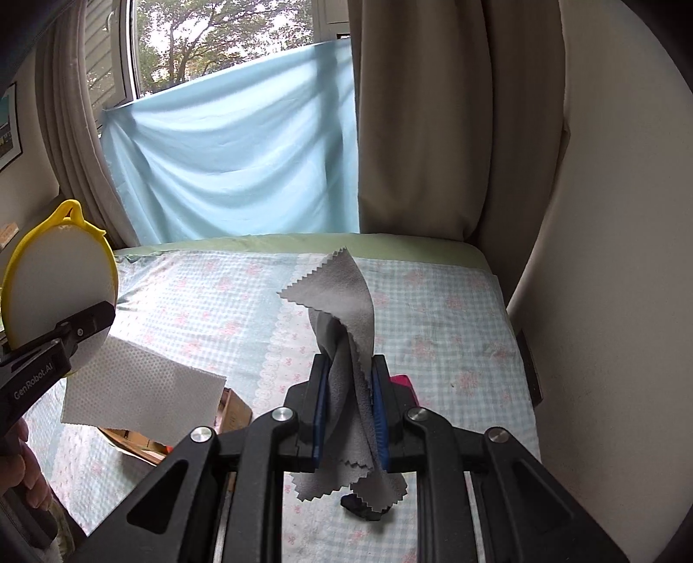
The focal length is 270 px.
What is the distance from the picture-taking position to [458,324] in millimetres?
551

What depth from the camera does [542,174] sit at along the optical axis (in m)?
0.512

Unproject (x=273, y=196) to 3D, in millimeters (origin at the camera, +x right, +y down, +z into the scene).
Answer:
(-293, -400, 985)

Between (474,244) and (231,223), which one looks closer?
(474,244)

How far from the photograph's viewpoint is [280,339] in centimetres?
56.1

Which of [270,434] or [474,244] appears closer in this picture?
[270,434]

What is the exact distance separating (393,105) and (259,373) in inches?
27.39

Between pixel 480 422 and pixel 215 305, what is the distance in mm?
666

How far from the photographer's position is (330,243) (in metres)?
0.787

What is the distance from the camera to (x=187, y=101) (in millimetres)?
683

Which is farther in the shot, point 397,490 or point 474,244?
point 474,244

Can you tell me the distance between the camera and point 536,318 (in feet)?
2.108

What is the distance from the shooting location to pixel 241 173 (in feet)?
2.990

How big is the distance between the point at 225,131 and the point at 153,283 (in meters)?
0.615

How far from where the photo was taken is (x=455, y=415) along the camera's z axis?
0.412 m

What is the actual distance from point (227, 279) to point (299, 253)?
0.740 ft

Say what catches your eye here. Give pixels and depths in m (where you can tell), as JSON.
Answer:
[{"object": "white textured cloth", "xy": [138, 390]}, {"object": "grey zigzag-edged cloth", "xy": [341, 312]}, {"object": "wall", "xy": [607, 260]}, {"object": "magenta pouch", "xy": [403, 378]}, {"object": "checked bedspread", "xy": [433, 325], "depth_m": 0.554}]

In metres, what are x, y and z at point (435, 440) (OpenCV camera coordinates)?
(0.025, 0.041, 0.065)
